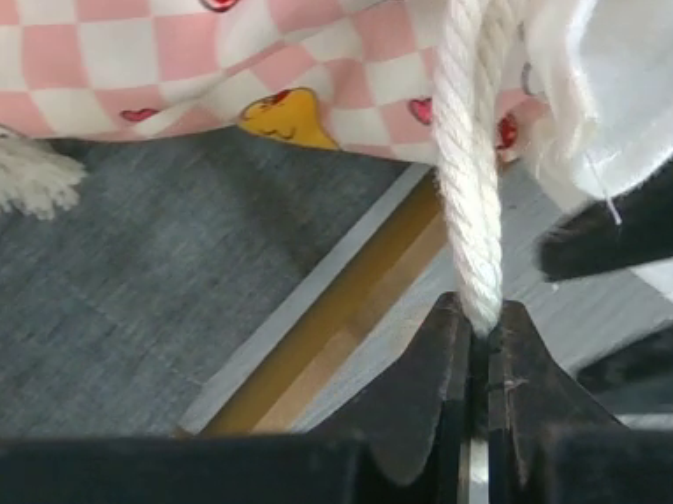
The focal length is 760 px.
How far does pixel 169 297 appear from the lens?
10.92 inches

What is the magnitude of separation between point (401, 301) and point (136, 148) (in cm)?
10.1

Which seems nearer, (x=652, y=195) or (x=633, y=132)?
(x=633, y=132)

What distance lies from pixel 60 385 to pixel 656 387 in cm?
20.0

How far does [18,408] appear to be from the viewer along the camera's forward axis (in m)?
0.268

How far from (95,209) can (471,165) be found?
182 mm

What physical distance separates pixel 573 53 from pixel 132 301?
0.666 ft

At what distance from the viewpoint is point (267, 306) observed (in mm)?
283

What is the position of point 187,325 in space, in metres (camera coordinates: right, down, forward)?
(-0.050, 0.025, 0.280)

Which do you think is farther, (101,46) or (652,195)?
(101,46)

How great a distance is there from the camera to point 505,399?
0.088 m

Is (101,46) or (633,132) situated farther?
(101,46)

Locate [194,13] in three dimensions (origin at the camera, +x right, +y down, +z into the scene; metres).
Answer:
(-0.032, -0.055, 0.182)

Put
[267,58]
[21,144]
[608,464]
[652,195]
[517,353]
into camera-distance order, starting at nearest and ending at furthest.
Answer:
[608,464], [517,353], [652,195], [267,58], [21,144]

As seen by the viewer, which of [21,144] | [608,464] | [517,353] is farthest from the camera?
[21,144]

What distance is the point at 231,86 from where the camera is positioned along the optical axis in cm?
19.6

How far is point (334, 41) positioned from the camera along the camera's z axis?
18.4 cm

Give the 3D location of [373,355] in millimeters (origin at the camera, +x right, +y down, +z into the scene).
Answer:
(14, 35, 266)

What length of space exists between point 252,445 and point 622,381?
0.114m

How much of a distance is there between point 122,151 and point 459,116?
0.177 metres

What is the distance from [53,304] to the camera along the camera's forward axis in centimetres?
26.8

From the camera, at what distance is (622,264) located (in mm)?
160

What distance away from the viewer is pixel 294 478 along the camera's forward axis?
0.113ft
